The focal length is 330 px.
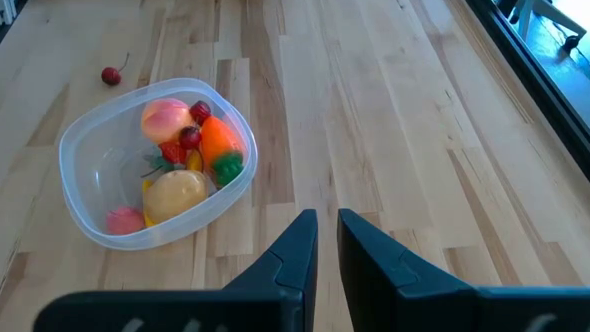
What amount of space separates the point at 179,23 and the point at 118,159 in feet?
0.867

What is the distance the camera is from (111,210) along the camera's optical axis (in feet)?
1.048

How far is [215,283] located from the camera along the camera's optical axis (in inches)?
11.26

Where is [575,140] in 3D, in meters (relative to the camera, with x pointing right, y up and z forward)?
(0.323, 0.029, 0.366)

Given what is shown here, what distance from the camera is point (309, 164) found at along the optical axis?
35.7cm

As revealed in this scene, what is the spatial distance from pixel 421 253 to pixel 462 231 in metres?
0.050

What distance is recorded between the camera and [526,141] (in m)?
0.378

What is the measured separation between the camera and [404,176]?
13.73 inches

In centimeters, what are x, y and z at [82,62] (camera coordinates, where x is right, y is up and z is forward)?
(-29.9, 14.5, 45.4)

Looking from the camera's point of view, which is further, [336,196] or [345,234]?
[336,196]

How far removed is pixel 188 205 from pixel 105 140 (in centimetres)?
13.6

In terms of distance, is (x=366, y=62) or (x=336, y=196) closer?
(x=336, y=196)

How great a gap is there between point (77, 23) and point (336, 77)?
416 millimetres

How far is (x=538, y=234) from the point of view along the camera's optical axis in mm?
312

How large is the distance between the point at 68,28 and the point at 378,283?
61.6 cm

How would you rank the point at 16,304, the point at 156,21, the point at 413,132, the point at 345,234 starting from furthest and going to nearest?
the point at 156,21
the point at 413,132
the point at 16,304
the point at 345,234

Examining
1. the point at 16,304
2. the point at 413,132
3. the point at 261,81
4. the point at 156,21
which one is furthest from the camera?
the point at 156,21

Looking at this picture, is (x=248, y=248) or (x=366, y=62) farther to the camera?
(x=366, y=62)

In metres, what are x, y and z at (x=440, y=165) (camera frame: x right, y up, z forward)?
(0.161, 0.000, 0.357)

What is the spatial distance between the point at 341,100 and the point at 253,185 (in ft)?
0.534

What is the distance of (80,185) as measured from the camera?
0.324m

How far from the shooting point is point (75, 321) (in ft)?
0.118

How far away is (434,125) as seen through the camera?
390mm
